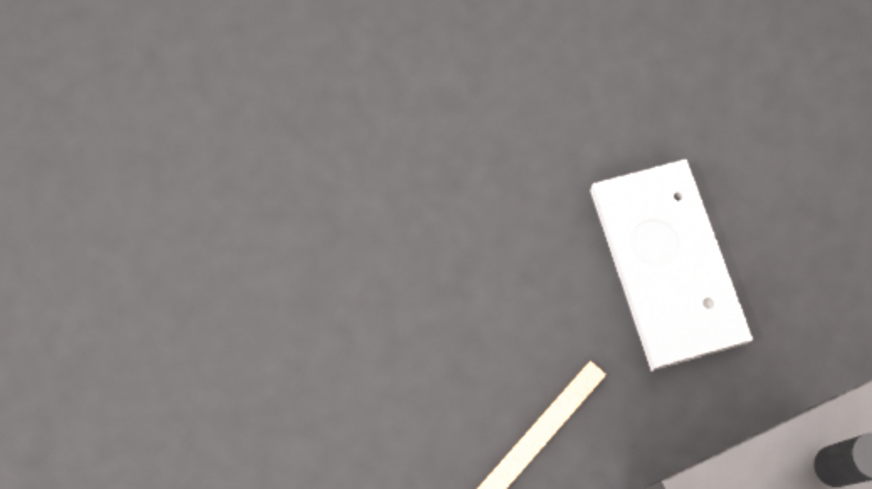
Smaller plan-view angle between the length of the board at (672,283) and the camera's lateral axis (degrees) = 75
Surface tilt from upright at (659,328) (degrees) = 90
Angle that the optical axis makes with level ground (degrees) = 72
